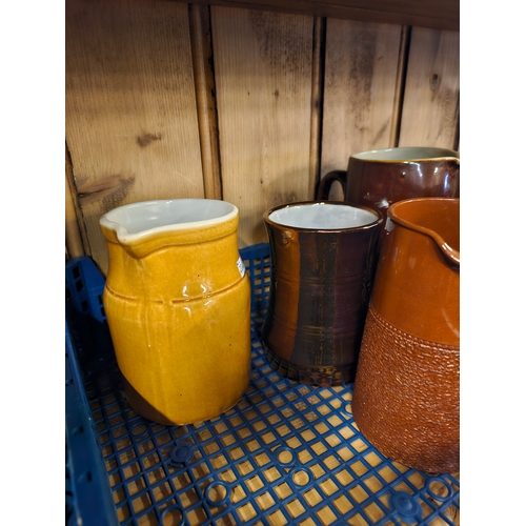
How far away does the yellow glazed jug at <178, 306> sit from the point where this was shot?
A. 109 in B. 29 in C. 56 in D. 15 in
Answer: D
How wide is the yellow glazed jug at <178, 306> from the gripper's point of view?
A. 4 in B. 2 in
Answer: A
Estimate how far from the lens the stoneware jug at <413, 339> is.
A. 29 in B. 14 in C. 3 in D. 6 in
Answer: B
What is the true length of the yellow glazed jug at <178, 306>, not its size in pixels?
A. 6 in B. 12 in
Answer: A
